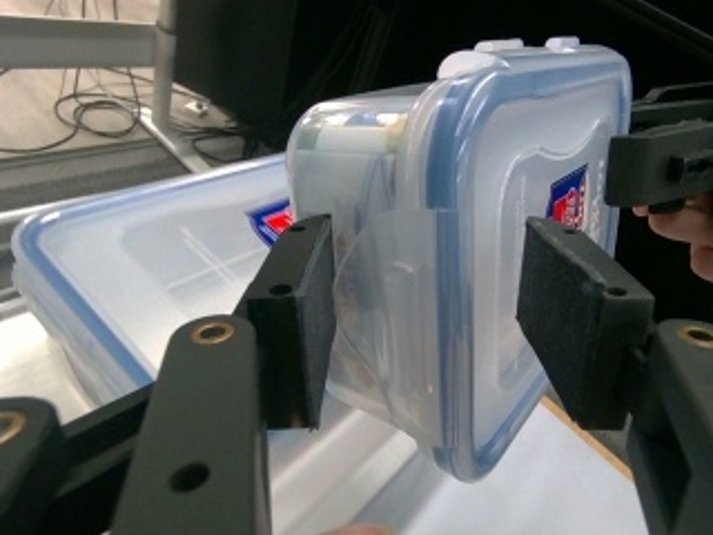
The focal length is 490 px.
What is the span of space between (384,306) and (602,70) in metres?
0.11

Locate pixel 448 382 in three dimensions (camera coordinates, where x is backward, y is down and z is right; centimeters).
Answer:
(-11.4, 2.7, 2.2)

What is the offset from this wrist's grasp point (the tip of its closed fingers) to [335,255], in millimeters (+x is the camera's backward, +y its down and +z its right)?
(-18, 1, -19)

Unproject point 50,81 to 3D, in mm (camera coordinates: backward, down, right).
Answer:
(-1914, -702, -1148)

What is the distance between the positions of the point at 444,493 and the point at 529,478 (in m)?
0.10

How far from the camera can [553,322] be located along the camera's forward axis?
3.64 inches

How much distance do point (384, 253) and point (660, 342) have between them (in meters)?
0.06

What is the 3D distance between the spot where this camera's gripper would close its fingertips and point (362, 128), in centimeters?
3.0

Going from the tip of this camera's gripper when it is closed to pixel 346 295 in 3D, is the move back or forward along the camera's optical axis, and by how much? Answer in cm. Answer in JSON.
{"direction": "forward", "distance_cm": 2.4}

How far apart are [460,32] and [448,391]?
135.8 centimetres

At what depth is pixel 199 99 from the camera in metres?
2.20

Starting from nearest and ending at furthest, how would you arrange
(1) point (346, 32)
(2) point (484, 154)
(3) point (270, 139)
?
(2) point (484, 154), (1) point (346, 32), (3) point (270, 139)

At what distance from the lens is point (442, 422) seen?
0.404ft

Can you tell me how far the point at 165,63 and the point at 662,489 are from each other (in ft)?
6.29

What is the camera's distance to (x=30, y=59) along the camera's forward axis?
1.42 meters

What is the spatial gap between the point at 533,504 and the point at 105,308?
454mm

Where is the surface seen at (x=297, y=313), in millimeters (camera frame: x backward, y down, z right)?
(-81, 8, -10)

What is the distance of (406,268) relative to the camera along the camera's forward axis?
0.11 metres

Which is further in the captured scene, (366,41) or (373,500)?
(366,41)

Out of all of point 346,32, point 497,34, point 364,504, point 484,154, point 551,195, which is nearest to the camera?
point 484,154

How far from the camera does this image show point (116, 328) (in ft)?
0.52

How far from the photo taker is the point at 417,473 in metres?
0.45

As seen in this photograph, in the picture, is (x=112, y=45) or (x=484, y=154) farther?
(x=112, y=45)

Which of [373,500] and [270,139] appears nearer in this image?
[373,500]

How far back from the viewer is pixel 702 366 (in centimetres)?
6.3

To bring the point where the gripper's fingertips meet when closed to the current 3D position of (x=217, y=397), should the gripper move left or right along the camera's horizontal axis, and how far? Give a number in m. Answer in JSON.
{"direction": "left", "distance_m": 0.031}

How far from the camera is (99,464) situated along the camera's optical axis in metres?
0.07
